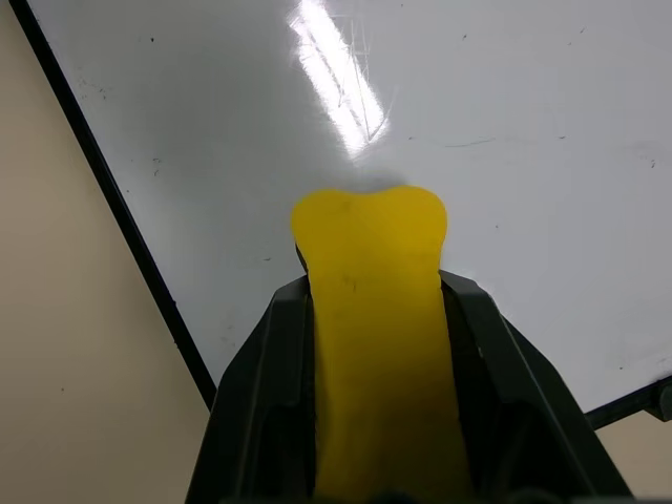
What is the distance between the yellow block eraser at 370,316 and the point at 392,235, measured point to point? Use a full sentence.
The Euclidean distance from the yellow block eraser at 370,316 to the point at 392,235 measures 1.8 centimetres.

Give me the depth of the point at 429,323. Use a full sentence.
Relative to the camera, the point at 429,323 sits at a depth of 7.9 centimetres.

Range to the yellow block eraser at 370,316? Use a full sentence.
From the lens, the yellow block eraser at 370,316 is about 7.9 centimetres away.

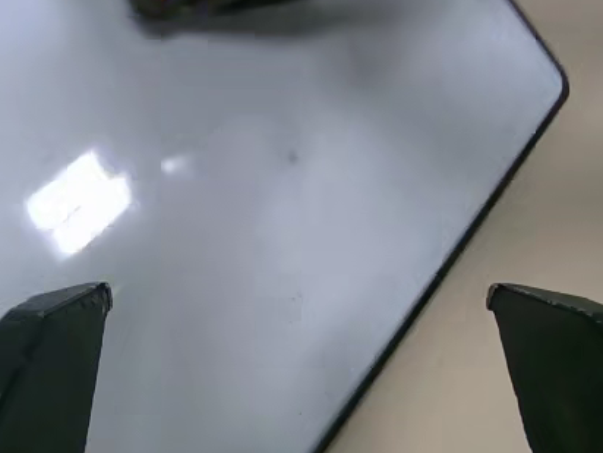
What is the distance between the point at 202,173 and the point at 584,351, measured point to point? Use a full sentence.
The Euclidean distance from the point at 202,173 to the point at 584,351 measures 10.8 centimetres.

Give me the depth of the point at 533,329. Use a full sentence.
Relative to the camera, the point at 533,329 sits at a depth of 9.3 centimetres.

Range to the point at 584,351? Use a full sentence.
From the lens, the point at 584,351 is about 7.8 centimetres away.

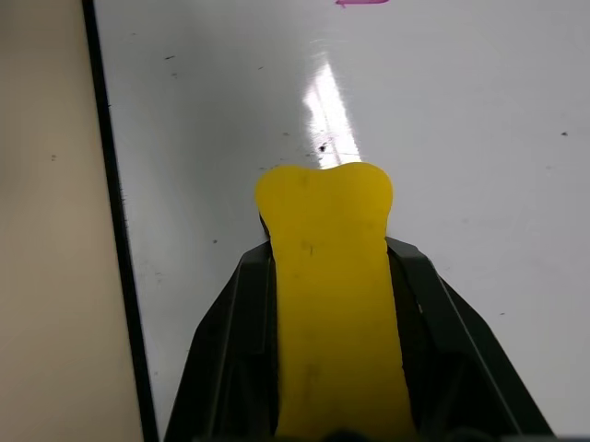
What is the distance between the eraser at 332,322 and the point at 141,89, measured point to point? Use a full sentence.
The Euclidean distance from the eraser at 332,322 to the point at 141,89 measures 9.4 centimetres.

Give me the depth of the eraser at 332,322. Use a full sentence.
Relative to the camera, the eraser at 332,322 sits at a depth of 7.4 centimetres.

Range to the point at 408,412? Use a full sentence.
From the lens, the point at 408,412 is about 6.8 centimetres away.

